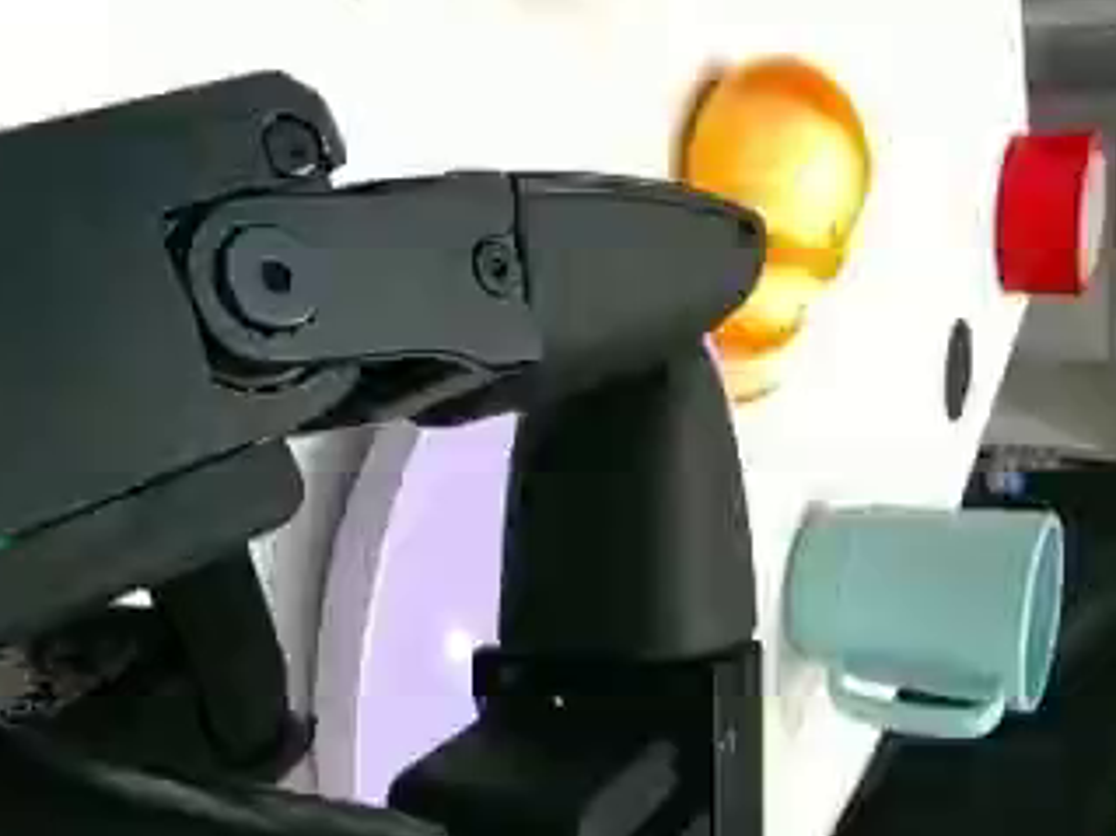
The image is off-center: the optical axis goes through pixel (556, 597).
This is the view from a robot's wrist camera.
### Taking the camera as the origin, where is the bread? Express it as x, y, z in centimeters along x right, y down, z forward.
(6.9, -12.4, 41.1)

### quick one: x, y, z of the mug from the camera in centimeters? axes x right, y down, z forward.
(13.8, 0.7, 52.2)

